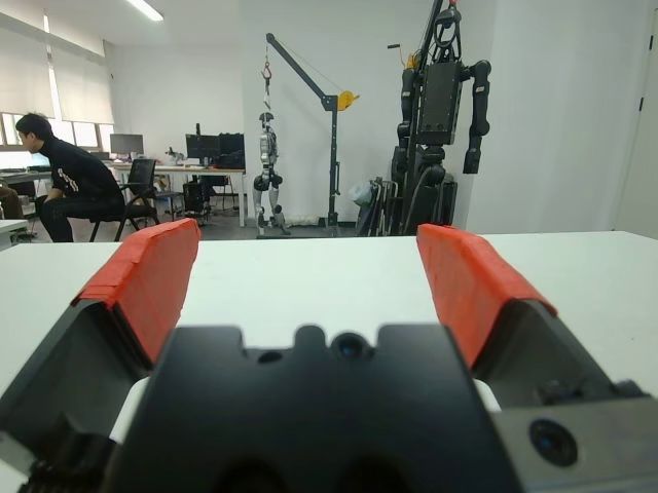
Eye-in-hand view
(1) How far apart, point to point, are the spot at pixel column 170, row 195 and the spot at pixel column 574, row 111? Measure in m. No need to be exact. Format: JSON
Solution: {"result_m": 4.28}
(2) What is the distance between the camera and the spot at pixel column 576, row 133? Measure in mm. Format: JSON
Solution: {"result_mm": 2336}
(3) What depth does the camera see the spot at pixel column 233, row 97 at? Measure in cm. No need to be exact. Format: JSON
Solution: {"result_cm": 421}
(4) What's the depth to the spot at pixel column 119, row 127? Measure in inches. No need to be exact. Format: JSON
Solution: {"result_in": 175}
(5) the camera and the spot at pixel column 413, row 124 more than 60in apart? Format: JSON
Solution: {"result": true}
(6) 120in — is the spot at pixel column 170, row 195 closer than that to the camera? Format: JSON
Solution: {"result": false}
